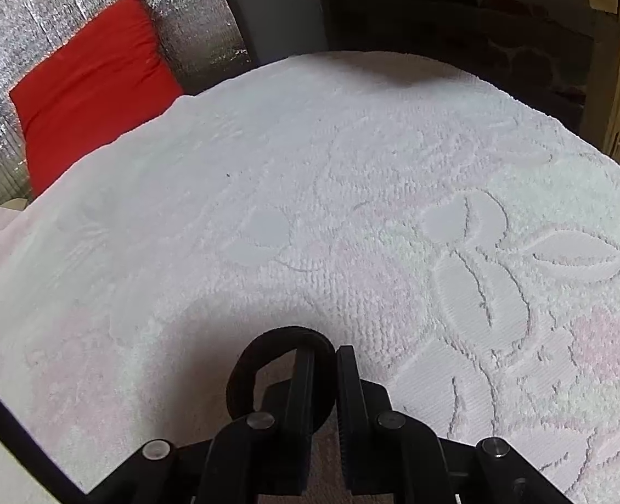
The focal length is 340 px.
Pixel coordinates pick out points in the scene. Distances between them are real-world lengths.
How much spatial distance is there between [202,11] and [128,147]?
1.621 ft

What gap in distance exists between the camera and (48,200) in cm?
43.8

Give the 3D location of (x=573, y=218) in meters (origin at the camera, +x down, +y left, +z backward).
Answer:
(-0.022, -0.156, -0.156)

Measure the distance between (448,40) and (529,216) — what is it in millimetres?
604

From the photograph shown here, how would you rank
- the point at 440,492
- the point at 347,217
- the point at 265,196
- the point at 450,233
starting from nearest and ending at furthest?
the point at 440,492 → the point at 450,233 → the point at 347,217 → the point at 265,196

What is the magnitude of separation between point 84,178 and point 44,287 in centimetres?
22.8

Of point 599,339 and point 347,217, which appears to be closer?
point 599,339

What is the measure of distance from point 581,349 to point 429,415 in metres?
0.08

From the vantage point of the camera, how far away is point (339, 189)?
225mm

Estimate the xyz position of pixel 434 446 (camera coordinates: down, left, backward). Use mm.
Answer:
(44, -28, -64)

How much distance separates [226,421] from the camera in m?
0.14

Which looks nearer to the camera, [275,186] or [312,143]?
[275,186]

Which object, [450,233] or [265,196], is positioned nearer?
[450,233]

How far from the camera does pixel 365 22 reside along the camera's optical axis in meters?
0.72

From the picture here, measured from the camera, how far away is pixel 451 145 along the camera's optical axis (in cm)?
22.7

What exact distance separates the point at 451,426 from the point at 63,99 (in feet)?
2.79

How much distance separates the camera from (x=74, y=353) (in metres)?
0.20

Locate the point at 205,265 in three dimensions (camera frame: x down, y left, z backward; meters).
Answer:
(0.008, 0.068, -0.214)

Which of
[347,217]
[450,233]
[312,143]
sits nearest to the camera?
[450,233]

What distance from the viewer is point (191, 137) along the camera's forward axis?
14.39 inches

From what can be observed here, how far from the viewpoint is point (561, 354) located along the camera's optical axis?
4.54 inches

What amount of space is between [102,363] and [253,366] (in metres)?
0.13

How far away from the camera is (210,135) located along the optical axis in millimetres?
349
